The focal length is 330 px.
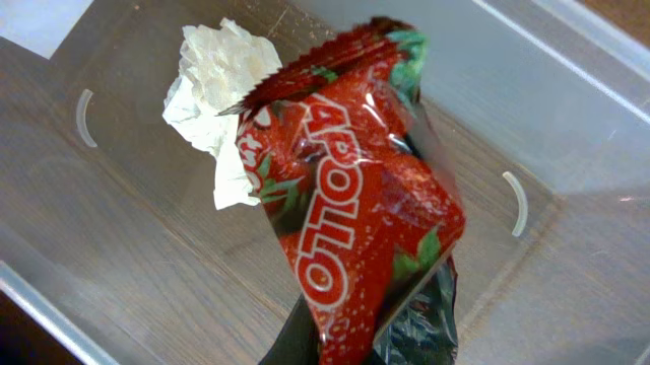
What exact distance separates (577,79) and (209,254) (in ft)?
0.680

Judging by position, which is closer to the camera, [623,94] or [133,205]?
[623,94]

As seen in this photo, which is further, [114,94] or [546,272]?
[114,94]

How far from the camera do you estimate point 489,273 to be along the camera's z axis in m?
0.198

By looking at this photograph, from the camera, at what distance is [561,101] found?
138 mm

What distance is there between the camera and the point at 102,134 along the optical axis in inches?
8.55

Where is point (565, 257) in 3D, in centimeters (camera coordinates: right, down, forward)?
(14.3, 4.4, 19.6)

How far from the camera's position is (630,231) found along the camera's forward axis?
19.4 centimetres

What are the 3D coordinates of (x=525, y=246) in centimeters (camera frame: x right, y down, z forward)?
(12.1, 3.9, 19.9)

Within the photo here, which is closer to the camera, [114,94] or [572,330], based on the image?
[572,330]

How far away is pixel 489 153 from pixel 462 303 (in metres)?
0.093

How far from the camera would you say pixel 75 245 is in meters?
0.215

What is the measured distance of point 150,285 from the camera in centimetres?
21.0

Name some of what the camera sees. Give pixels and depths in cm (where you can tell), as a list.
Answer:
- crumpled red wrapper (355,193)
- clear tub (569,122)
- crumpled white tissue (218,86): 16.5 cm

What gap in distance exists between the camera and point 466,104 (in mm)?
189

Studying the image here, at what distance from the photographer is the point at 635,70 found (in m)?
0.110

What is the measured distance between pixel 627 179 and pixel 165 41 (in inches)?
10.60

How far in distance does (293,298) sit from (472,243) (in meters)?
0.115
